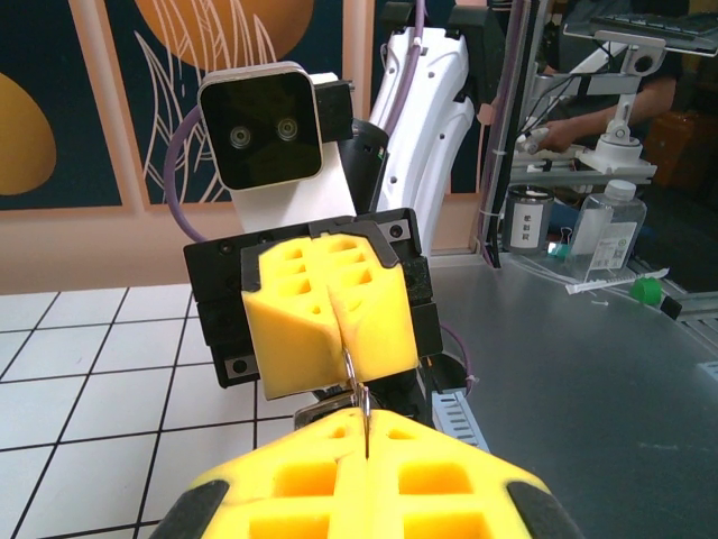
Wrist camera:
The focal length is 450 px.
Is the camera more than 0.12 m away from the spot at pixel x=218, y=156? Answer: yes
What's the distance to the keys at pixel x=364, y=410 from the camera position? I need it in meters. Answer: I'd say 0.09 m.
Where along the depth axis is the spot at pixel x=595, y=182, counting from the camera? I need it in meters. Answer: I'd say 1.15 m.
